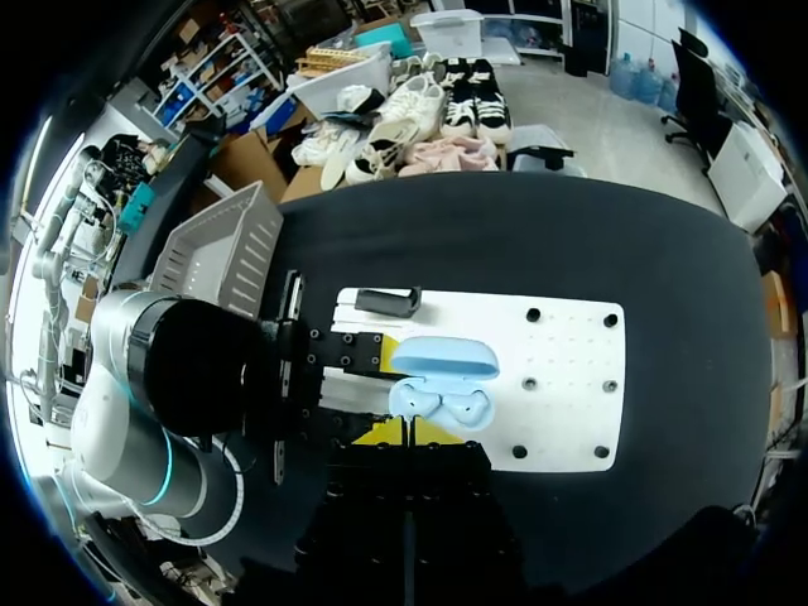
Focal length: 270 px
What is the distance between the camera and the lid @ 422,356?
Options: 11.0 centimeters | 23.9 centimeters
11.0 centimeters
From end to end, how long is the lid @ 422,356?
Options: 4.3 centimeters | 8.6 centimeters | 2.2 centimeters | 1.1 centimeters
4.3 centimeters
